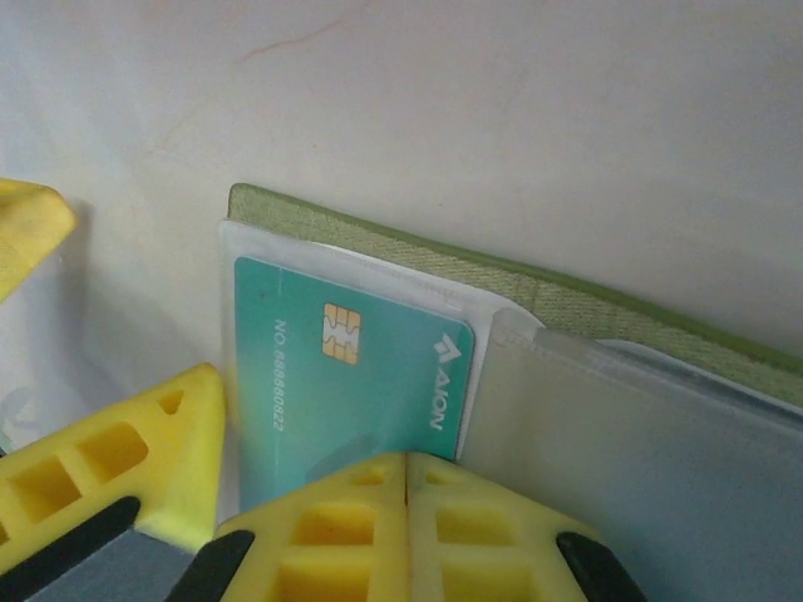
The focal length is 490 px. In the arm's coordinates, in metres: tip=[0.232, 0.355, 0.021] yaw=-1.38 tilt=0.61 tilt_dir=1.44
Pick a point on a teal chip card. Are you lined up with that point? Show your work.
Teal chip card: at (358, 376)
Spot straight below the gripper: (425, 459)
Offset right in the image ~ -0.015 m
Offset up in the image ~ 0.016 m
Image right, in the arm's axes = (cos(yaw), sin(yaw)) = (cos(-1.38), sin(-1.38)) = (0.190, -0.982)
Image up, in the arm's axes = (-sin(yaw), cos(yaw)) = (0.982, 0.190)
Move = offset right * image right + offset up * image up = -0.015 * (0.190, -0.982) + 0.016 * (0.982, 0.190) = (0.013, 0.018) m
Goal = tip + move = (0.232, 0.355) + (0.013, 0.018) = (0.245, 0.373) m
Distance to move = sqrt(0.013**2 + 0.018**2) = 0.022 m
Lined up (within 0.02 m)? 0.022 >= 0.02, so no
